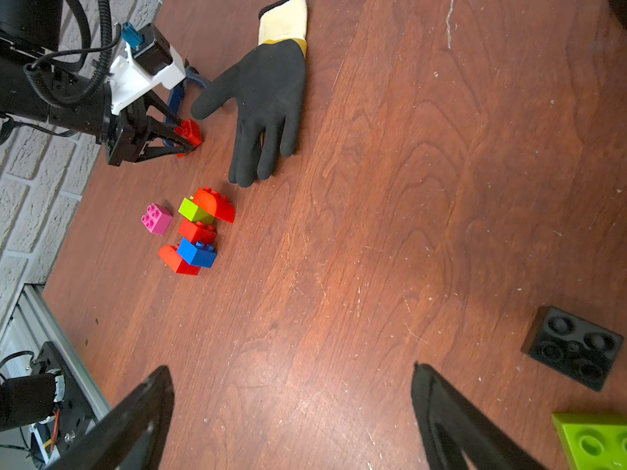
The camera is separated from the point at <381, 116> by 26.3cm.
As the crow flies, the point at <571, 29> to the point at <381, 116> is 14.2cm.
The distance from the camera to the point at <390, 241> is 23.5cm.
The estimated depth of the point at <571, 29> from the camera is 21.1cm.
